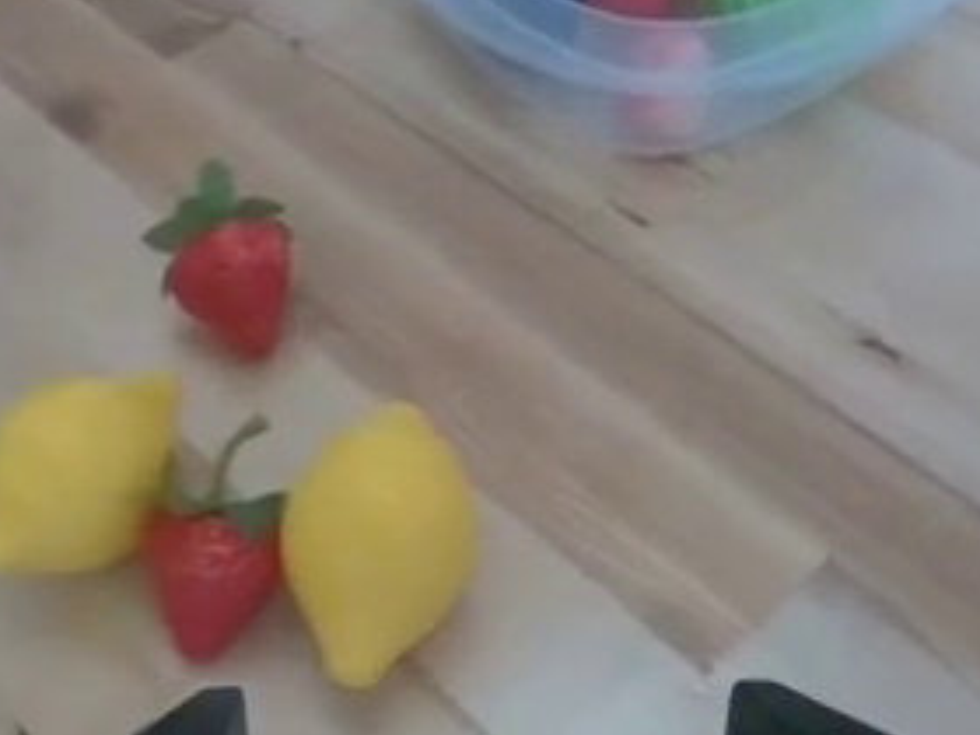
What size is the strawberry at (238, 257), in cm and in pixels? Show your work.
Actual span: about 4.0 cm
Edges: (189, 316), (282, 206)
Span in the image = sqrt((282 - 189)^2 + (316 - 206)^2) = 144 px
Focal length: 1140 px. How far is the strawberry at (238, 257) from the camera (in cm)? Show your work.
Distance from the camera = focal length * actual span / span in the image = 1140 * 4.0 / 144 = 31.7 cm
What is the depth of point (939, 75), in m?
0.342
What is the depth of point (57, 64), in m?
0.381
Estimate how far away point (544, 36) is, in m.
0.301
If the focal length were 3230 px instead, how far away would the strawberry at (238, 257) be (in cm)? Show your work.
Distance from the camera = focal length * actual span / span in the image = 3230 * 4.0 / 144 = 89.7 cm
